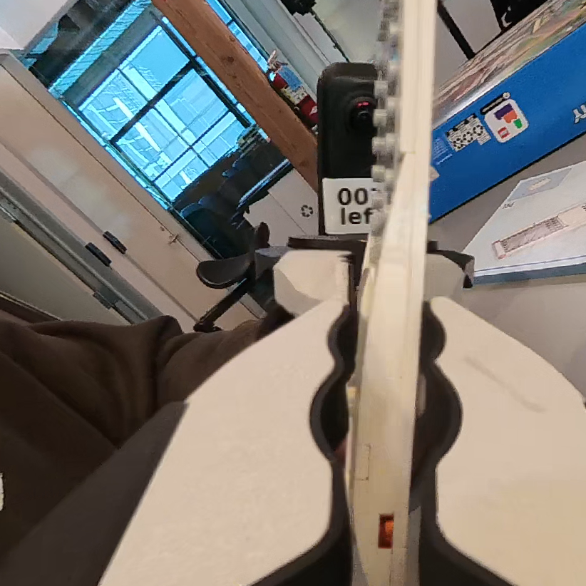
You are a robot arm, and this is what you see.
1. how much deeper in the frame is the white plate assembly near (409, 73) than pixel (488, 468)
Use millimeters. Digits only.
41
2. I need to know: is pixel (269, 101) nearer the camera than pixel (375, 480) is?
No
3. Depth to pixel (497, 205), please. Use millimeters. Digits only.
489
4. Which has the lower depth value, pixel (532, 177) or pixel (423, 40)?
pixel (423, 40)
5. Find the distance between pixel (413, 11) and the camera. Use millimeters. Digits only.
118
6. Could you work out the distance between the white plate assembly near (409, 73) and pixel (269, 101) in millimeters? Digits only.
3027
